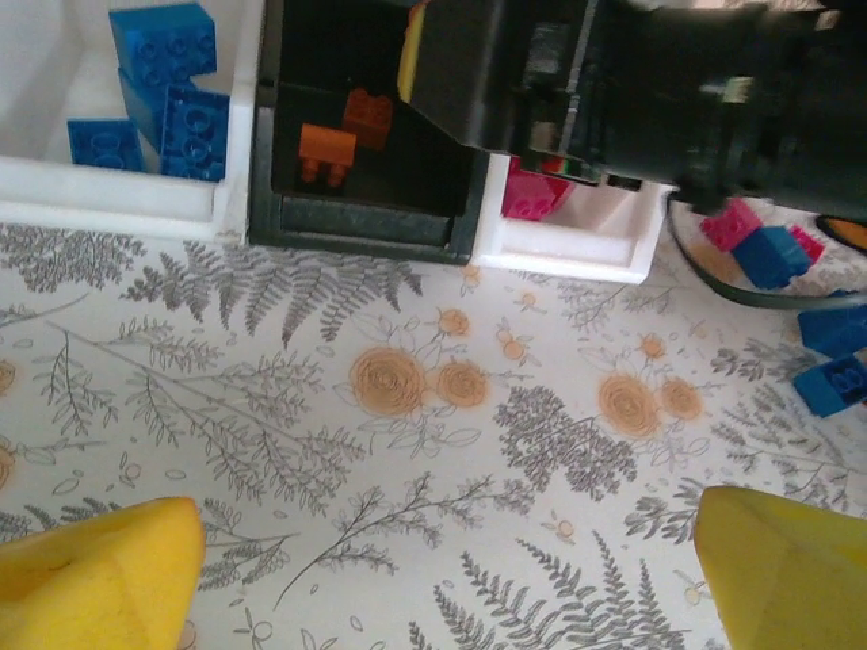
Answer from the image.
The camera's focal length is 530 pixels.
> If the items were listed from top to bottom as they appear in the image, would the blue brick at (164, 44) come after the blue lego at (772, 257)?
No
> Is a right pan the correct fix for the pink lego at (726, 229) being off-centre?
Yes
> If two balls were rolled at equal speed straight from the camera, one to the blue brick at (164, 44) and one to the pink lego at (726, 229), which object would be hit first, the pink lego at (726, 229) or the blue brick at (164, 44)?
The blue brick
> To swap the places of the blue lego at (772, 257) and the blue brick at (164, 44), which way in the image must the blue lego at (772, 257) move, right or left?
Left
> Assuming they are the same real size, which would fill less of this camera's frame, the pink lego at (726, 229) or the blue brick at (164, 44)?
The pink lego
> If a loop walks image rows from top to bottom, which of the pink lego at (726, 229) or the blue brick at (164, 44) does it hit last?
The pink lego
